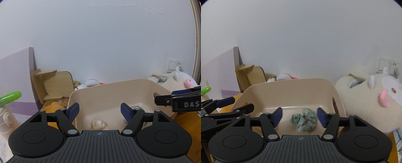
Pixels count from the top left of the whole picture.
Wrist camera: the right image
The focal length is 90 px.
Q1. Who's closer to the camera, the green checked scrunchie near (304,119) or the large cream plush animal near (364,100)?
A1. large cream plush animal

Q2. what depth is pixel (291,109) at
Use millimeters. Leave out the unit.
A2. 353

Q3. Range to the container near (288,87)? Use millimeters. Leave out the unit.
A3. 324

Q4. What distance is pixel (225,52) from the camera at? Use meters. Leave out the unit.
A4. 0.456

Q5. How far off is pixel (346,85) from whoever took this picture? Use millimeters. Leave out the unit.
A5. 297

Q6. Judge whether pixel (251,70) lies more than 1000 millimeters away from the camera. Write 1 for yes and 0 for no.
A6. 0

